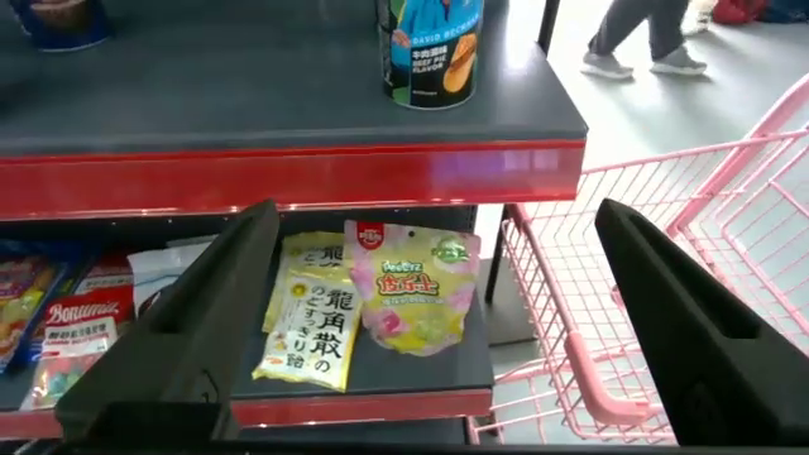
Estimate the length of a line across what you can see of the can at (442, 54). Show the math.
Real size ≈ 6.0 cm
Edges: (381, 54), (477, 54)
Size in the image = 477 - 381 = 96 px
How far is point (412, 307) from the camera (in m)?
0.546
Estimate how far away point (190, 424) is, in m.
0.061
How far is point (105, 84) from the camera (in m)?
0.310
